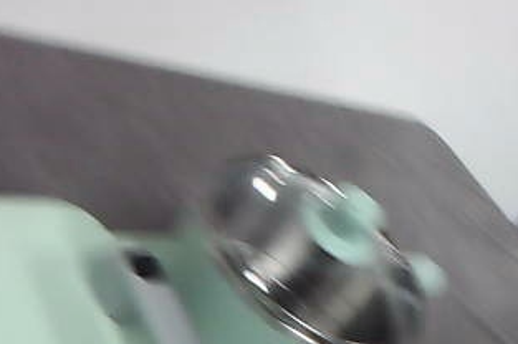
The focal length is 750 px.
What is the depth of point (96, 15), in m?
0.736
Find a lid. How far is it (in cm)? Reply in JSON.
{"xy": [300, 240], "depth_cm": 44.7}
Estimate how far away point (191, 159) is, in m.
0.723
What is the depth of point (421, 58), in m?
1.028
